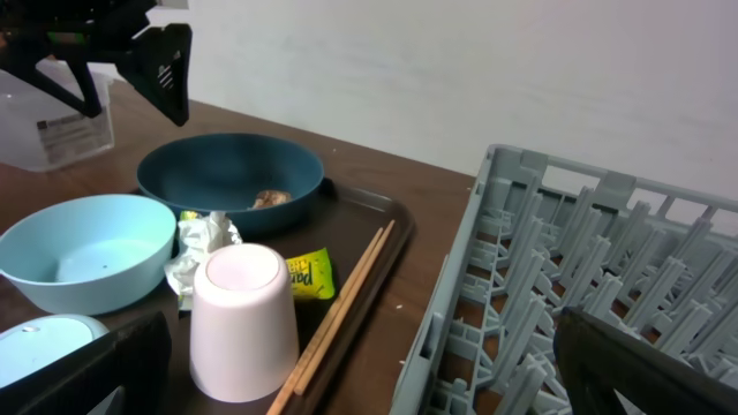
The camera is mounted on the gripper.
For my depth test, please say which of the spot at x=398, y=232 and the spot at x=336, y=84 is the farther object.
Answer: the spot at x=336, y=84
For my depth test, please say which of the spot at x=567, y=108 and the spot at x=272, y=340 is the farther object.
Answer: the spot at x=567, y=108
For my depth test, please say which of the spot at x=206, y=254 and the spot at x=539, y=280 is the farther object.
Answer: the spot at x=539, y=280
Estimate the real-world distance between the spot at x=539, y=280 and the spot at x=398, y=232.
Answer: roughly 6.1 in
